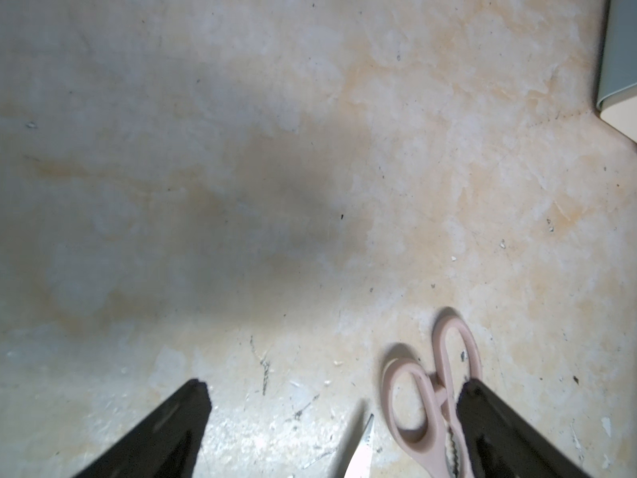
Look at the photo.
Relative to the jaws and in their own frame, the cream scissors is 5.2 cm right, 9.5 cm down and 2.9 cm forward.
